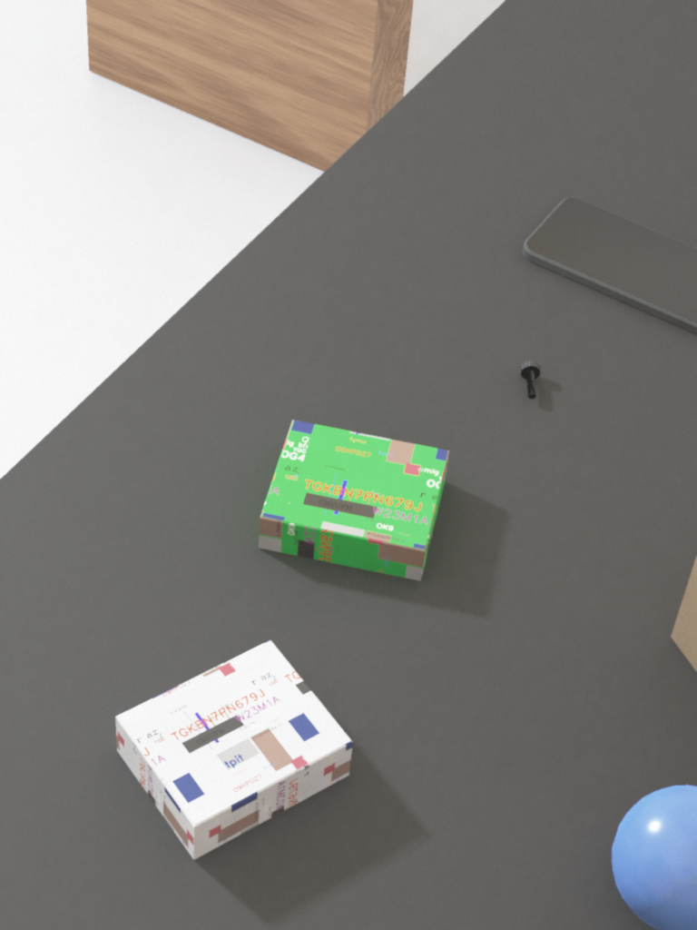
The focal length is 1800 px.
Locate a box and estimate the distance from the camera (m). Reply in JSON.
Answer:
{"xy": [232, 747], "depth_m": 0.842}

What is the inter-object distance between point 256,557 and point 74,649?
11.2 centimetres

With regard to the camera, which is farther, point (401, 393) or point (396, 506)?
point (401, 393)

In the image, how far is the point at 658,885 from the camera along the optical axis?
2.571 ft

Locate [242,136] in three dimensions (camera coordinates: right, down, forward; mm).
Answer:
(-151, -468, 2568)

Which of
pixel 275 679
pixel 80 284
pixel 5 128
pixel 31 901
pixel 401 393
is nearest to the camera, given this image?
pixel 31 901

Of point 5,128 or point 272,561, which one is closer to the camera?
point 272,561

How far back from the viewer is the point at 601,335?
1103 millimetres

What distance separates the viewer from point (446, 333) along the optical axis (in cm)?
109.5

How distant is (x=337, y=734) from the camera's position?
2.793ft

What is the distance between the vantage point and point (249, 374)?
1058 mm

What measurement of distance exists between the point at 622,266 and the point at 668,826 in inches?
17.75

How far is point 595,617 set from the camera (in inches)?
37.37

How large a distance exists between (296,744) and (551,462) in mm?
263

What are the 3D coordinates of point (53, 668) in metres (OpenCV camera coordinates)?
(-0.148, 0.102, 0.903)

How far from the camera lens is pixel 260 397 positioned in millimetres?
1046

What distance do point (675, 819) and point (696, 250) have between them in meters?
0.474

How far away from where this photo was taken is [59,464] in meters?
0.999
